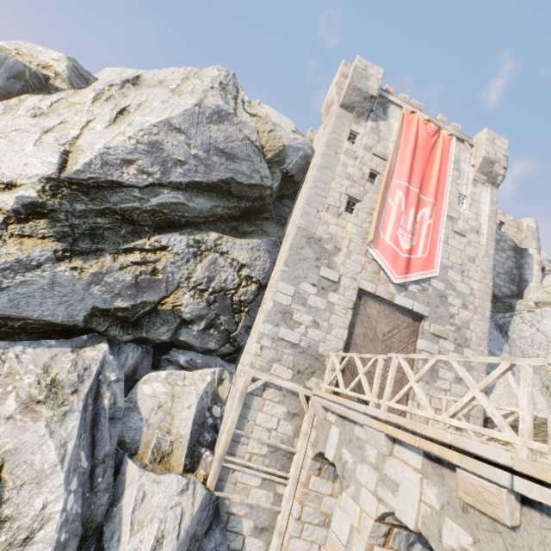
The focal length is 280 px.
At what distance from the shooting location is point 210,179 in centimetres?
1052

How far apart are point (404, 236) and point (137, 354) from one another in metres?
10.8

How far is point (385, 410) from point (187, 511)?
5.25 metres

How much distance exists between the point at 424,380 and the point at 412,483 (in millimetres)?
6499

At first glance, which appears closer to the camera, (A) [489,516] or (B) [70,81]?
(A) [489,516]

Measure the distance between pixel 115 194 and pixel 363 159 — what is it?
9.83 metres

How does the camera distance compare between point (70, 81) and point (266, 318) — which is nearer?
point (266, 318)

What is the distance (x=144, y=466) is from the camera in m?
6.88

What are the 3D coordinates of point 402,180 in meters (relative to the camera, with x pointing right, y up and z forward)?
(5.51, 4.13, 11.95)

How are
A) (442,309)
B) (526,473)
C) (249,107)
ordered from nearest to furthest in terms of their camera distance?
(526,473)
(442,309)
(249,107)

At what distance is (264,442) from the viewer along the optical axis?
8.19m

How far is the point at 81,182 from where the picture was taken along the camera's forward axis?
809 centimetres

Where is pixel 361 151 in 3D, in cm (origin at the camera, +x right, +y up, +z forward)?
(378, 549, 1215)

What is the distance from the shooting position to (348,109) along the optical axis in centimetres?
1251

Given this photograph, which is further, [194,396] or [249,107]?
[249,107]

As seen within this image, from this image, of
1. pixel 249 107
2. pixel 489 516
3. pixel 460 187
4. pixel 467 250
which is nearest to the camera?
pixel 489 516

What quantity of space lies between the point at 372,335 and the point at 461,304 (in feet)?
14.5

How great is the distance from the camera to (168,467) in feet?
23.9

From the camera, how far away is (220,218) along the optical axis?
11328mm

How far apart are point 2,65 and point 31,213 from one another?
973 cm

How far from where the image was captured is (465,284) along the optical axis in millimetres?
11719

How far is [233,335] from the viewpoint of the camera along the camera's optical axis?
1037 centimetres

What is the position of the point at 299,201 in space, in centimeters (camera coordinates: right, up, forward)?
(106, 335, 1238)
